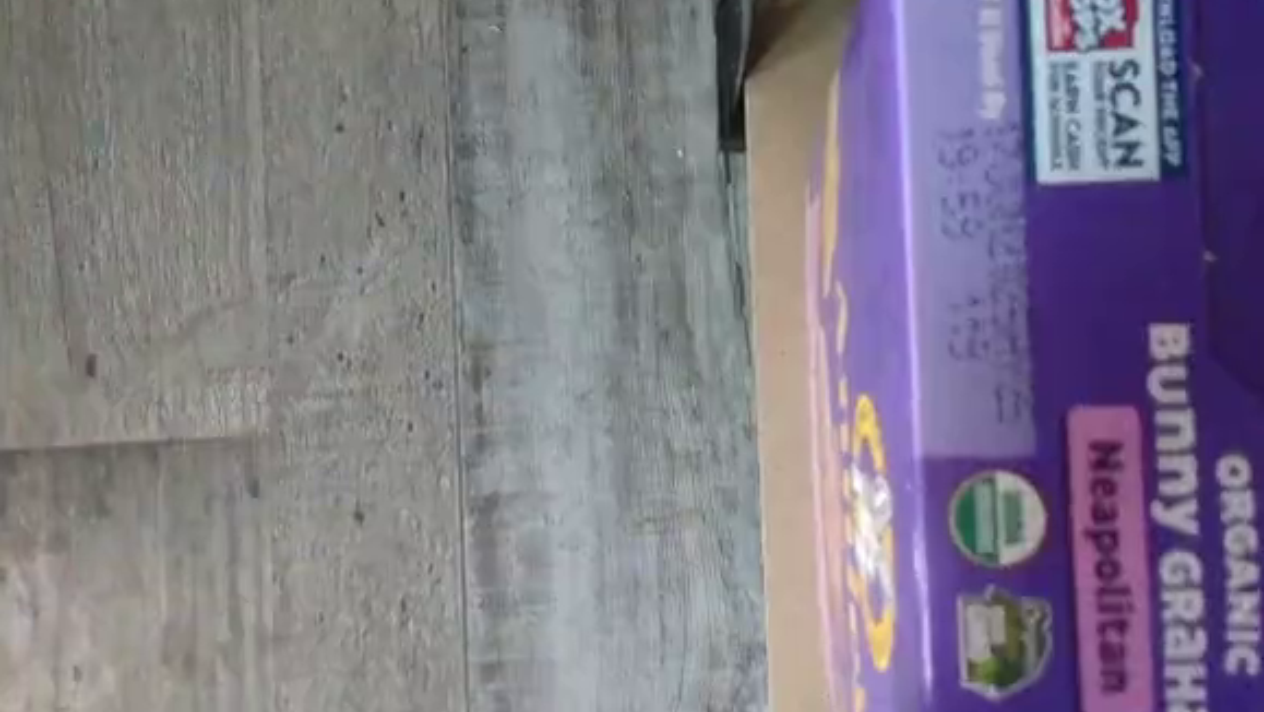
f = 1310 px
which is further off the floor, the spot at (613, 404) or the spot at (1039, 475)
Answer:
The spot at (1039, 475).
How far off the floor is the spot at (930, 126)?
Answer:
27.4 cm.
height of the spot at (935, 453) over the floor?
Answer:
27.4 cm.
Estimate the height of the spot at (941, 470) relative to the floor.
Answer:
27.4 cm.
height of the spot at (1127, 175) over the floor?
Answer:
27.6 cm.
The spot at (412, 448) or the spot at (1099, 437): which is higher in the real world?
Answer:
The spot at (1099, 437).
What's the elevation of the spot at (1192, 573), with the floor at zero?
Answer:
27.6 cm.
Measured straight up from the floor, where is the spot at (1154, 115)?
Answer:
27.7 cm.
